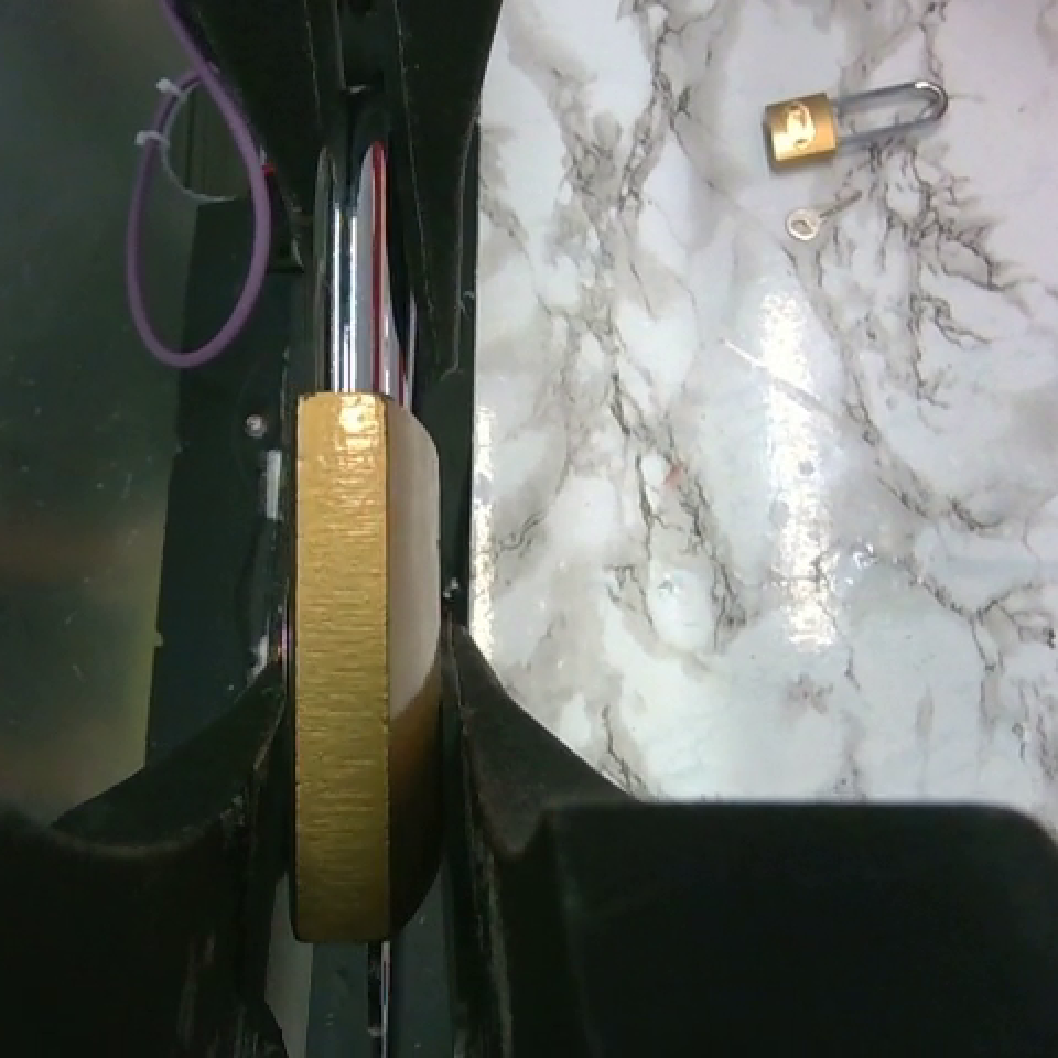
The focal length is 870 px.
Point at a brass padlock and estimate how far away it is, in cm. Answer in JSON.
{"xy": [803, 126], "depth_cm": 38.7}
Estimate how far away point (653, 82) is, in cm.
42.4
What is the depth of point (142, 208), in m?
0.494
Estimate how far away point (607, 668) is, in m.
0.371
